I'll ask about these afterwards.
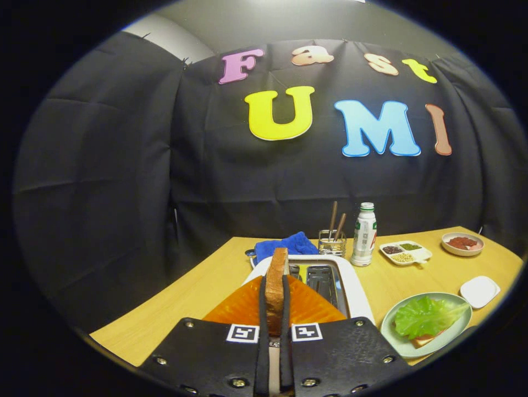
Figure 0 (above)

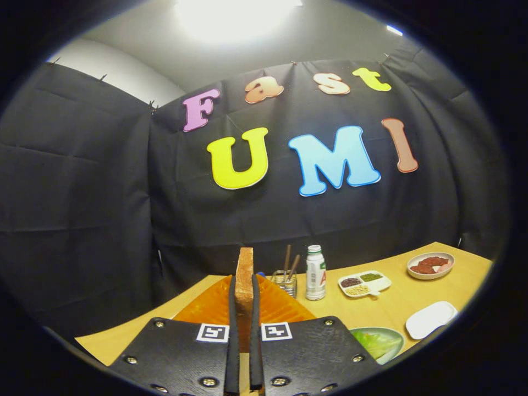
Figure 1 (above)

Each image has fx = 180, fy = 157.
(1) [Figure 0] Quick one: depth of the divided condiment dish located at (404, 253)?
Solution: 41.1 cm
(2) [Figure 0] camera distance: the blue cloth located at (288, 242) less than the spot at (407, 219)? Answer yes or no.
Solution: yes
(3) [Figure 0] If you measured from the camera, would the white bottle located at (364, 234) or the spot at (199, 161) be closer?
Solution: the white bottle located at (364, 234)
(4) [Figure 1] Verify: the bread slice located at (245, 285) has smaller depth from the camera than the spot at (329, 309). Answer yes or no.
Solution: yes
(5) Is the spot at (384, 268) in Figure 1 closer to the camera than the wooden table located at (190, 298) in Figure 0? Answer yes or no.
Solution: no
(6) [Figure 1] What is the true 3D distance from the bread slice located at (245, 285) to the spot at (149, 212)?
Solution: 102.5 cm
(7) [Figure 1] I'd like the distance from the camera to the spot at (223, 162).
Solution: 83.3 cm
